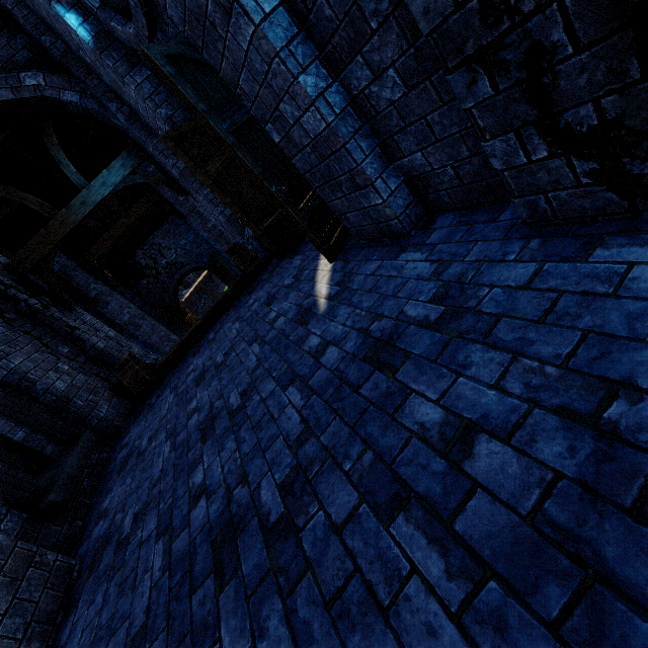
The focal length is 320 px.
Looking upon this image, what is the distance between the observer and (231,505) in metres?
2.16

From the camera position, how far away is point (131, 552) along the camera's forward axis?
8.78 ft

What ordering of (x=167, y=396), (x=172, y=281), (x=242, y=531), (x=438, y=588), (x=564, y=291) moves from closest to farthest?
(x=438, y=588)
(x=564, y=291)
(x=242, y=531)
(x=167, y=396)
(x=172, y=281)

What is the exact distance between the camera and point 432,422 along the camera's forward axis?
59.6 inches

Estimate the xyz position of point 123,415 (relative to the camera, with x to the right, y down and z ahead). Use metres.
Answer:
(-3.78, 1.72, 6.09)

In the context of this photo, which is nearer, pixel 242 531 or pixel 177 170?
pixel 242 531

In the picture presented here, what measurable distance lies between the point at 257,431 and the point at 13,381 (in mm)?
5030

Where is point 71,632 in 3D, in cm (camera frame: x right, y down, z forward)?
(-194, 237, 249)

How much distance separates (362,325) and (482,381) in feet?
3.79

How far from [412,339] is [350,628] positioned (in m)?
1.38

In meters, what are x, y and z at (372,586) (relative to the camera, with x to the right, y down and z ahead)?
(0.18, 0.99, 1.22)

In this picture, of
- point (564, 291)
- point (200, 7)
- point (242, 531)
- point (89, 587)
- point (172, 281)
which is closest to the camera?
point (564, 291)

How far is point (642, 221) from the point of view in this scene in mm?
1457

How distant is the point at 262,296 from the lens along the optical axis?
5.32 meters

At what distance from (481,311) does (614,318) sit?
58cm

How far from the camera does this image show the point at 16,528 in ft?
11.1

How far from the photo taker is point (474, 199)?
246 cm

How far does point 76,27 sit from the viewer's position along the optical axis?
464 centimetres

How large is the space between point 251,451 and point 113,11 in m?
5.94

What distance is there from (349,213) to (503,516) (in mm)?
2927

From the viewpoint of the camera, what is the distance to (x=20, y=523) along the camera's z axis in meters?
3.45

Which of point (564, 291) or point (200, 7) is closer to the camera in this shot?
point (564, 291)

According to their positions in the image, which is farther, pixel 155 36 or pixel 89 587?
pixel 155 36
